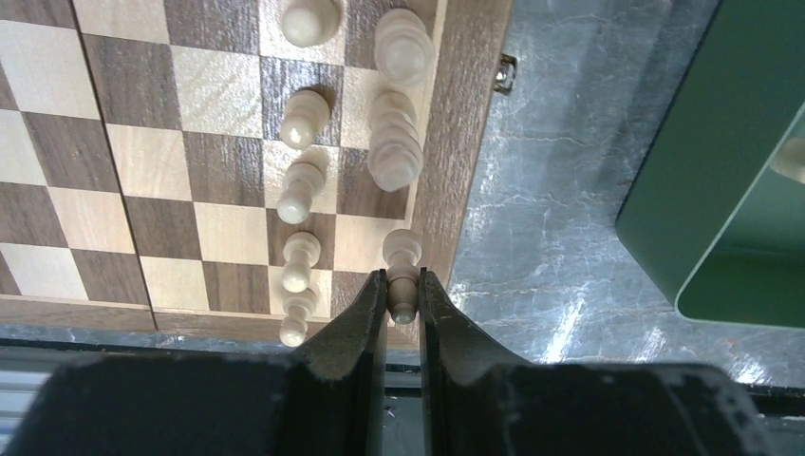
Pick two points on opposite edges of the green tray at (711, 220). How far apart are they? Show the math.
True size ≈ 12.4 cm
Opposite edges: (710, 24), (710, 319)
Size in pixels = 319 − 24 = 295 px
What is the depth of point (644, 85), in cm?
17.9
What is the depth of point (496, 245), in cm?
22.1
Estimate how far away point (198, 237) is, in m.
0.181
